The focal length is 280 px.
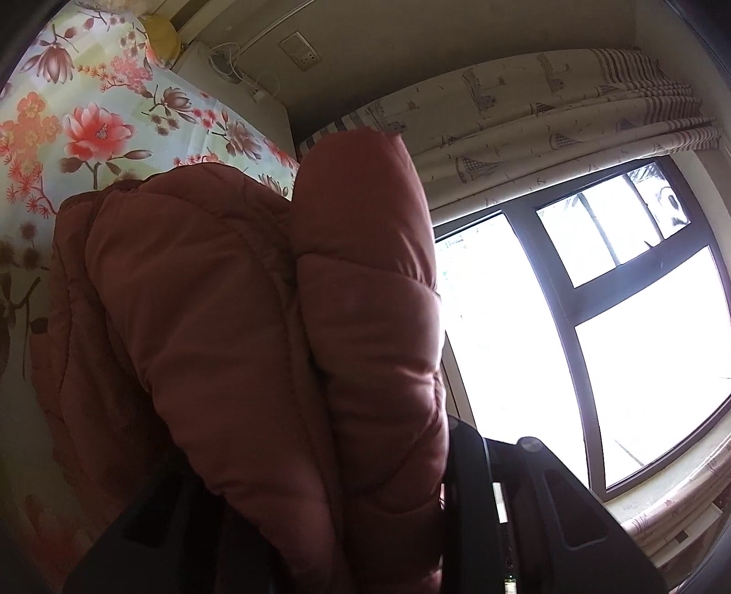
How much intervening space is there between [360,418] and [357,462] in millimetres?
13

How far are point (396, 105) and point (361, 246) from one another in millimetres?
1005

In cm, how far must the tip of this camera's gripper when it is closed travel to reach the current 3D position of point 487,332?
104.7

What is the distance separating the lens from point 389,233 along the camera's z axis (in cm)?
6.8

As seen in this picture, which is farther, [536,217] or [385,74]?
[536,217]

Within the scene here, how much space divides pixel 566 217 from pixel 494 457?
4.314 feet

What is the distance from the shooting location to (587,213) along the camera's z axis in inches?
36.52

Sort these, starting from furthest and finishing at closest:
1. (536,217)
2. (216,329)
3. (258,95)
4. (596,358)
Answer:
1. (536,217)
2. (596,358)
3. (258,95)
4. (216,329)

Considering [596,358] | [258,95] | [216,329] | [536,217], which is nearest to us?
[216,329]

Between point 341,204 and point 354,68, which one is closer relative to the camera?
point 341,204

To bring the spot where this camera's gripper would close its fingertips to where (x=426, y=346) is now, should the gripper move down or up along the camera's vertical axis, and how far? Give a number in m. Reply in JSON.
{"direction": "up", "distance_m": 0.024}

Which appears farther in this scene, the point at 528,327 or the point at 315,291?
the point at 528,327

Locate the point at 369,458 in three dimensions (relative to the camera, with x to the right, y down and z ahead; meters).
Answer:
(0.001, 0.039, 0.063)

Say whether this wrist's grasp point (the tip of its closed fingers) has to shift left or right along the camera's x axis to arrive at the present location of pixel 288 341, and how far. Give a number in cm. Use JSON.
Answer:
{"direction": "left", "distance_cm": 1.8}

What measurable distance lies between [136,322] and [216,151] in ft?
1.00

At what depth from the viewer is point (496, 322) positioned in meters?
1.04

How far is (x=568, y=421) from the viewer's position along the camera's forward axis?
0.81 meters

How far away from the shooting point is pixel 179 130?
0.22m

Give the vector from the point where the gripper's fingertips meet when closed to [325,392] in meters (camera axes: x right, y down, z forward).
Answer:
(-0.010, -0.012, -0.062)

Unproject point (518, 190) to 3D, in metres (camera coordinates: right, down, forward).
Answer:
(0.447, -0.325, 0.676)

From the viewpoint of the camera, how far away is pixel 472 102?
0.77 m

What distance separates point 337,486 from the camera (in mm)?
62

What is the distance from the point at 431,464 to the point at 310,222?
71mm

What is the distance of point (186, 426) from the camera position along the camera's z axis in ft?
0.18

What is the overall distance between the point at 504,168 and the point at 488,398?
0.83 meters

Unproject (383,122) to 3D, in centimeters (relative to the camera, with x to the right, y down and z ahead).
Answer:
(6.7, -63.0, 83.2)

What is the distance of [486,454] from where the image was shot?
70 mm
